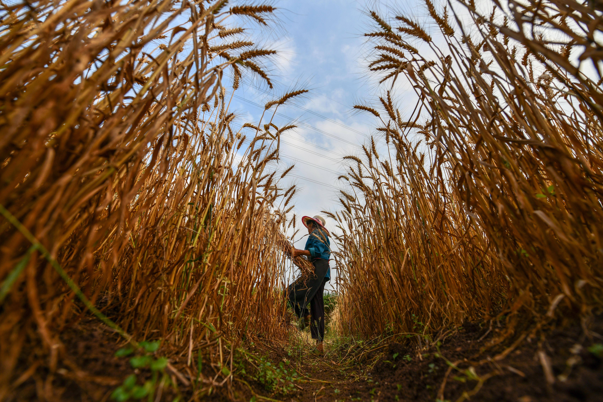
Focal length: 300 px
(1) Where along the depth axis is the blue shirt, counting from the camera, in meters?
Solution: 3.82 m
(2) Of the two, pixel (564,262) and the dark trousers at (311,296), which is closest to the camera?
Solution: pixel (564,262)
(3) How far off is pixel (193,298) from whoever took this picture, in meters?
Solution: 1.56 m
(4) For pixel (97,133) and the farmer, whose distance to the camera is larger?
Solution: the farmer
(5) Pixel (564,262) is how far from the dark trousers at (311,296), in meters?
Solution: 2.58 m
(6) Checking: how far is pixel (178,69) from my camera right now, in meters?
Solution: 1.44 m
